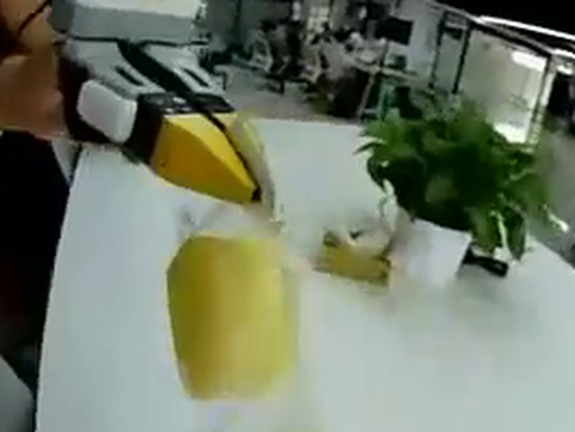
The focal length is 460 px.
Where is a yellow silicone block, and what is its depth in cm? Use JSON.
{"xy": [231, 285], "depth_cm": 18.3}
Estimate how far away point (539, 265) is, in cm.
102.7
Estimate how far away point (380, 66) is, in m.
5.26
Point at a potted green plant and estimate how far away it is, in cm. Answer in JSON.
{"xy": [465, 183], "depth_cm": 70.6}
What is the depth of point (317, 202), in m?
1.10
